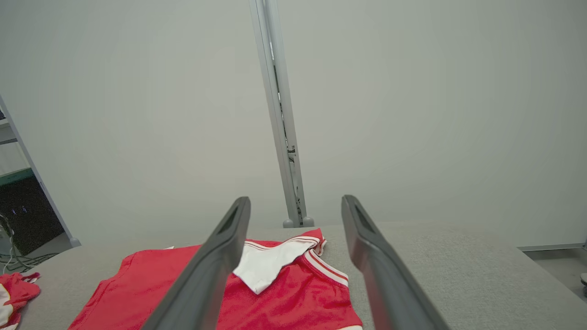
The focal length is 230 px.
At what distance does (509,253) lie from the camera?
0.340m

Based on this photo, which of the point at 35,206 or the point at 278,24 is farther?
the point at 35,206

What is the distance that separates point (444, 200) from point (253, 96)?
2.273 feet

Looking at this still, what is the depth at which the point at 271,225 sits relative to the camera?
82.2 cm

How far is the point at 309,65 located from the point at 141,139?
2.017ft

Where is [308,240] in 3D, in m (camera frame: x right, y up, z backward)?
(0.030, -0.128, -0.373)

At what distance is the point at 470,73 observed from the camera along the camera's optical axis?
59.5 centimetres

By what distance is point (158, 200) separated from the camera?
84.0cm

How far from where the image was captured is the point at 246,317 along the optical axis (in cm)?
27.5

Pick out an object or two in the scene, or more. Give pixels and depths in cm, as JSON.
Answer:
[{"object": "garment", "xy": [275, 293], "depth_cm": 30.0}]

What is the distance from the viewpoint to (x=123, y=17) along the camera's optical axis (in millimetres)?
655

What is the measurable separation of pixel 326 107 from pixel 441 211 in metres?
0.512

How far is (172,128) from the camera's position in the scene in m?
0.750

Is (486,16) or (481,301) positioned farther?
(486,16)

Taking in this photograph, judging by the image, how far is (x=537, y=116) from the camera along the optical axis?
595mm

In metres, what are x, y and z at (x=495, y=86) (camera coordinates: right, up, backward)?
(0.561, 0.212, -0.594)

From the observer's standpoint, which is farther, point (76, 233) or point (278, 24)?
point (76, 233)

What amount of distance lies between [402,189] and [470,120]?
277 millimetres
